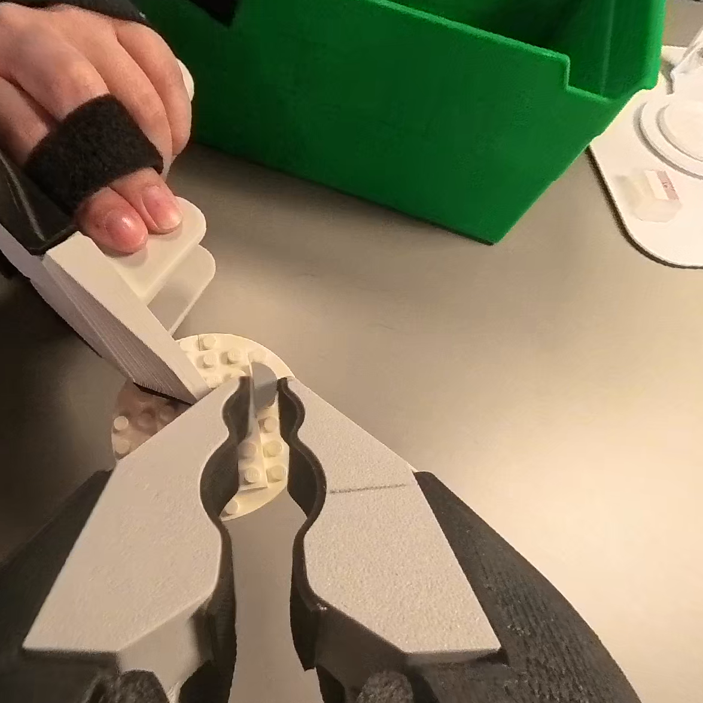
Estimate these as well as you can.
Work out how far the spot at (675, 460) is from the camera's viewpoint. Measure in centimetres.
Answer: 26.9
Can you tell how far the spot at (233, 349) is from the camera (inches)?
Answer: 6.2
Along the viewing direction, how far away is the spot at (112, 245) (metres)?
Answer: 0.146
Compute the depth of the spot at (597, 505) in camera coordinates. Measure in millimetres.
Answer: 244
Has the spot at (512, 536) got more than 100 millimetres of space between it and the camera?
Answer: yes
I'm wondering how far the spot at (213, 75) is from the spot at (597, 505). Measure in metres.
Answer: 0.289
